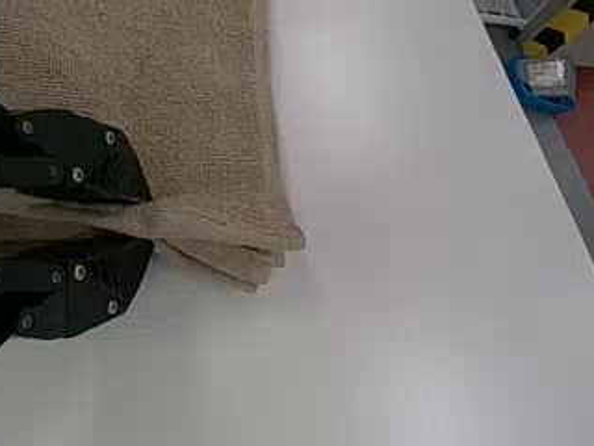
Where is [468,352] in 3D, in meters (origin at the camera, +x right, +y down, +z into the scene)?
(0.106, 0.080, 0.251)

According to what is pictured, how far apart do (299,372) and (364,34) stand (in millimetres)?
261

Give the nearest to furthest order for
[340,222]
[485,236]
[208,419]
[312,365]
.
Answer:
[208,419] → [312,365] → [340,222] → [485,236]

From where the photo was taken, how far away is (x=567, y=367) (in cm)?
27.5

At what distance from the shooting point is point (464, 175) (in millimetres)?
305

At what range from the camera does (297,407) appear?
0.20 m

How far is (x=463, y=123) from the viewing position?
0.33 m

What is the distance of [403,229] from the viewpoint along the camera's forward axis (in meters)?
0.27

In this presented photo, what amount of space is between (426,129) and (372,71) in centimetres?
6.0

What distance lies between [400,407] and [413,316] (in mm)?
52

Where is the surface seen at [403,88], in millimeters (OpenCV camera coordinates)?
(83, -105, 316)

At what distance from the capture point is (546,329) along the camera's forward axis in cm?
28.0

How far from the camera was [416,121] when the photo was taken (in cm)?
30.7

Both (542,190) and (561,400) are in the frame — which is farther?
(542,190)

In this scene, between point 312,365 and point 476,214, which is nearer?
point 312,365

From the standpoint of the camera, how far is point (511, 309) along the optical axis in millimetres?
275

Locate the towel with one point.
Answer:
[192, 112]
